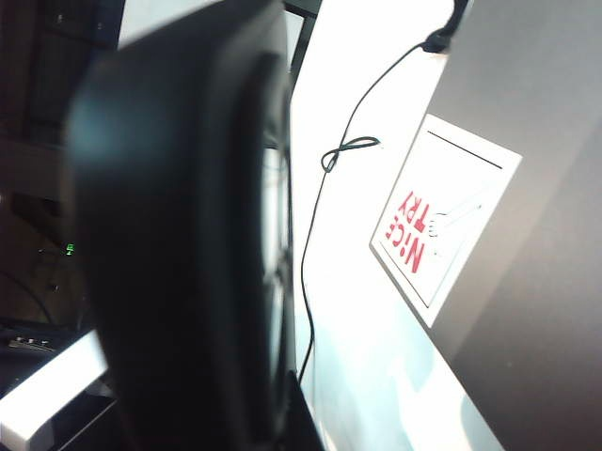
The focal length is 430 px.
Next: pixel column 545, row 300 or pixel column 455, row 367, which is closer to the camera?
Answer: pixel column 545, row 300
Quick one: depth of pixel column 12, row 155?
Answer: 3.597 metres
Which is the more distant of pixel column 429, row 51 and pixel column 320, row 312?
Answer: pixel column 320, row 312
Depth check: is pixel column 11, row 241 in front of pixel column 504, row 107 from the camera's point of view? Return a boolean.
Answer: false
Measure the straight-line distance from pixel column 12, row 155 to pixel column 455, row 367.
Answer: 4.292 metres
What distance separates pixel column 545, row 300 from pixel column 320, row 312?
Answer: 0.273 metres
